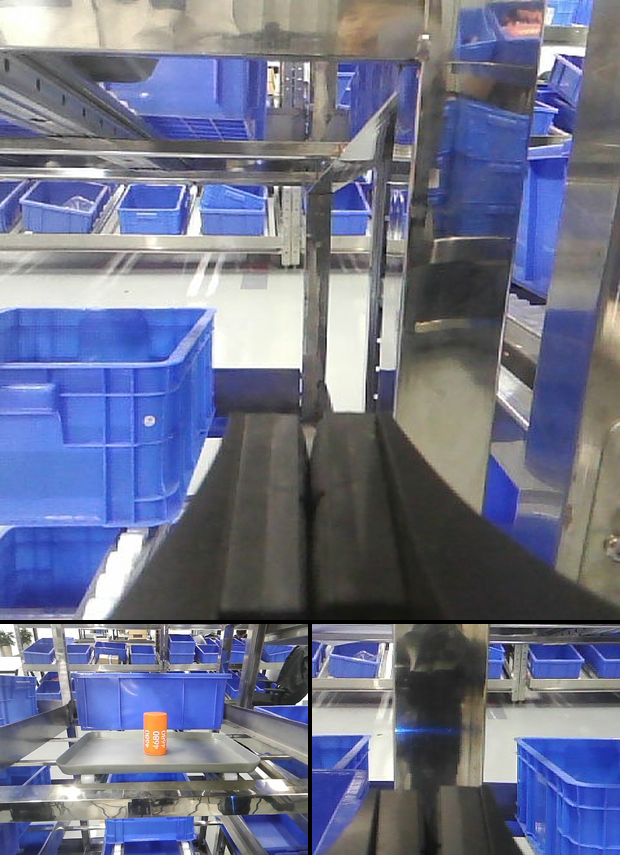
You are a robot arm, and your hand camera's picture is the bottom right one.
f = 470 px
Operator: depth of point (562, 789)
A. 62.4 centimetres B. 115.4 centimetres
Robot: A
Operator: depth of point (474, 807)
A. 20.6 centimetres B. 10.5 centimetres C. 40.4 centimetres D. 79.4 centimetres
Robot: B
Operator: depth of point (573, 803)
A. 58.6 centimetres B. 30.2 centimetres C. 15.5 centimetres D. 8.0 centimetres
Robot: A
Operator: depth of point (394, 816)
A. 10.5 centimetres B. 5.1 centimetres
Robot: A
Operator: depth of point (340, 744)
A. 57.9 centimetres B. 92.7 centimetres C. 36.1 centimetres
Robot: B
